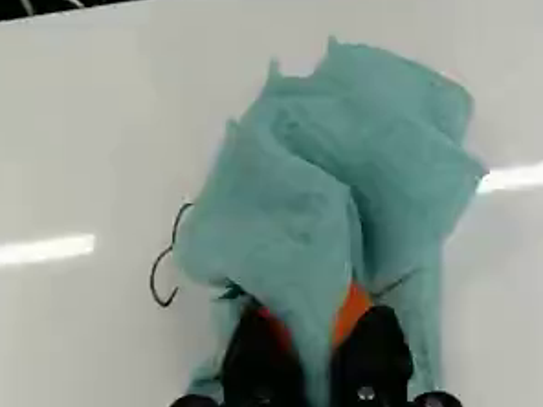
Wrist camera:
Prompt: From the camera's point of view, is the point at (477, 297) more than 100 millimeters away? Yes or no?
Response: Yes

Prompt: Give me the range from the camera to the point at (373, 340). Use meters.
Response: The depth of the point at (373, 340) is 0.122 meters.

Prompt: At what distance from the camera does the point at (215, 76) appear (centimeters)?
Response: In camera coordinates, the point at (215, 76) has a depth of 26.2 centimeters.

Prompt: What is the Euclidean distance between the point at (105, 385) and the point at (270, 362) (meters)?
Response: The real-world distance between the point at (105, 385) and the point at (270, 362) is approximately 0.120 meters.

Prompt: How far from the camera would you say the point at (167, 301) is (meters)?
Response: From the viewpoint of this photo, the point at (167, 301) is 0.217 meters away.

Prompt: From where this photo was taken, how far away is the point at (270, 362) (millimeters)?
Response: The point at (270, 362) is at a depth of 121 millimeters.

